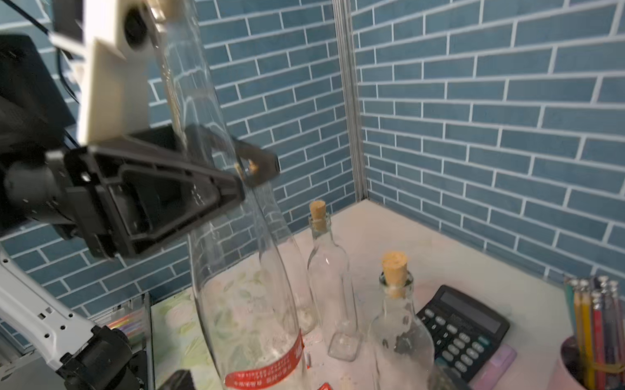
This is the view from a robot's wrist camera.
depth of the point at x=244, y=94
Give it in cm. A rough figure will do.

About 74 centimeters

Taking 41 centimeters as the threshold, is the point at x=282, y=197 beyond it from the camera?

Yes

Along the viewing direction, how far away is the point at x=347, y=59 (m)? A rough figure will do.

About 0.85 meters

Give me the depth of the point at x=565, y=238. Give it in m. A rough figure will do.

About 0.53 meters

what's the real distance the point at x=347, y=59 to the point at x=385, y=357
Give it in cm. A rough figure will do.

About 78 centimeters

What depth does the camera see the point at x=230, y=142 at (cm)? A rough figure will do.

About 17 centimeters

